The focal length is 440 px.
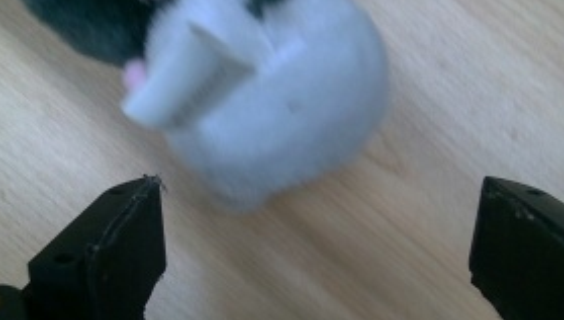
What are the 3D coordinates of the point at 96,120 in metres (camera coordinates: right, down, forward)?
(-0.055, -0.012, 0.131)

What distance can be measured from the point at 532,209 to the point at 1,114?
14.2 cm

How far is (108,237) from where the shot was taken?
0.073 m

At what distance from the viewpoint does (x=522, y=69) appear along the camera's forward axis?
13.3 cm

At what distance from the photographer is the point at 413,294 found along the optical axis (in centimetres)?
13.0

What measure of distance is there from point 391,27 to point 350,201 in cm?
5.3

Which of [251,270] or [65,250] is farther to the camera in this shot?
[251,270]

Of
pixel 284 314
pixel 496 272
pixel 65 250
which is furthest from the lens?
pixel 284 314

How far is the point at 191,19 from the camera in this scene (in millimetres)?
82

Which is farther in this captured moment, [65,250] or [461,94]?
[461,94]

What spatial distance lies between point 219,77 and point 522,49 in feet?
0.327

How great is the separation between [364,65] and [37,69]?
3.94 inches

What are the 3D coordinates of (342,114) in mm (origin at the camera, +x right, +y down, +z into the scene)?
(12, -9, 87)

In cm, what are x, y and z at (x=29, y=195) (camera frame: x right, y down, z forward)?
(-7.6, 1.1, 13.0)

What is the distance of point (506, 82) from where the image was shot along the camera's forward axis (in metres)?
0.133

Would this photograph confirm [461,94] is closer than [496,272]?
No

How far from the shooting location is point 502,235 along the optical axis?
87mm

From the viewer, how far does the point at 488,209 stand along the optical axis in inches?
3.63

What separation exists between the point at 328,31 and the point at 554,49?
3.50 inches

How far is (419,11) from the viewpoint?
0.438 feet

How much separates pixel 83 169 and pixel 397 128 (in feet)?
0.309

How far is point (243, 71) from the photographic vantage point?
8.1 centimetres

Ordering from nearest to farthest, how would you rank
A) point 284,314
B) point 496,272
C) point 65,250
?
point 65,250, point 496,272, point 284,314
